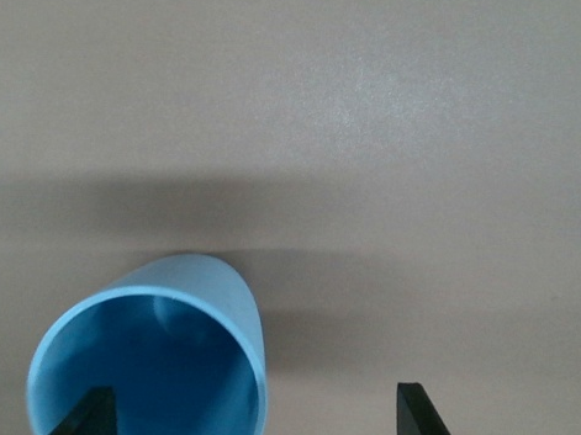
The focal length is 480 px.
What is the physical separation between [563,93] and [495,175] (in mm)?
52

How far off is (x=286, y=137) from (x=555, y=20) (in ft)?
0.467

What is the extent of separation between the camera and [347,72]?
9.27 inches

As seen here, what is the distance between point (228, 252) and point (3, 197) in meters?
0.120

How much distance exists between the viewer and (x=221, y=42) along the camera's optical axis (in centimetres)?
23.4

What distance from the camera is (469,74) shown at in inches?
9.26

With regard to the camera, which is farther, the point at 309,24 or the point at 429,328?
the point at 429,328

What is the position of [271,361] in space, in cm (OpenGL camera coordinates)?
(-1.0, -7.8, -25.7)

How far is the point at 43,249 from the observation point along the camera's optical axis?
0.249m

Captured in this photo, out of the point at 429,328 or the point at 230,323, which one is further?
the point at 429,328

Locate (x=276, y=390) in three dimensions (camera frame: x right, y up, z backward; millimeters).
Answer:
(-7, -94, -259)

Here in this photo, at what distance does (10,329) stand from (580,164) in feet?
1.020

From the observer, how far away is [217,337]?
0.828 feet

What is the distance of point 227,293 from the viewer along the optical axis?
0.183 m

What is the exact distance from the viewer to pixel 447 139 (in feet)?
0.787

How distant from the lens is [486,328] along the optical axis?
25.4 centimetres

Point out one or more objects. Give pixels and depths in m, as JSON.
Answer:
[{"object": "cup", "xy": [149, 397], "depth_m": 0.205}]

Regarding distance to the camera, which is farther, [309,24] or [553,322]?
[553,322]
